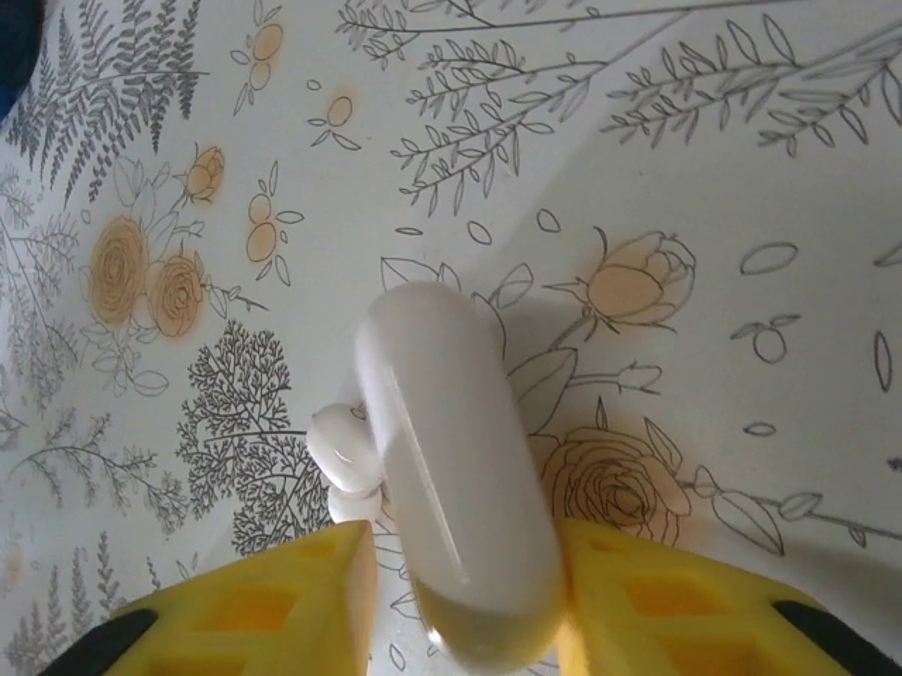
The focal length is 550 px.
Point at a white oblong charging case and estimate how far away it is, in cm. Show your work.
Location: (448, 465)
Edge pixels: (388, 496), (531, 456)
Size in pixels = sqrt((531 - 388)^2 + (496 - 456)^2) = 148 px
Real size ≈ 2.4 cm
Distance from the camera = focal length * real size / size in pixels = 550 * 2.4 / 148 = 8.9 cm
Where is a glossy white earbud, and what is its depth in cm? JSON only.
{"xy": [341, 448], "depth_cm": 11.7}
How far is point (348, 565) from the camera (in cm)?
7.9
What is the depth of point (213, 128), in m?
0.174
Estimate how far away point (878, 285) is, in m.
0.080
